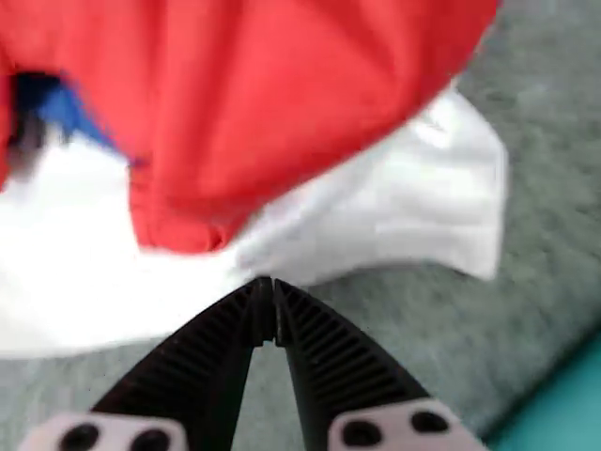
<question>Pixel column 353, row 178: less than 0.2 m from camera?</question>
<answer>Yes.</answer>
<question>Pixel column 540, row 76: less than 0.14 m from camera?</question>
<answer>Yes.</answer>
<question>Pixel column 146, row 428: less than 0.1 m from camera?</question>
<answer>Yes.</answer>
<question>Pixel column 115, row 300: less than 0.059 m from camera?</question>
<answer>No.</answer>
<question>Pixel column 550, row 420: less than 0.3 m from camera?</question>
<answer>Yes.</answer>
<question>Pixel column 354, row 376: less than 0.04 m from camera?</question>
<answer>No.</answer>
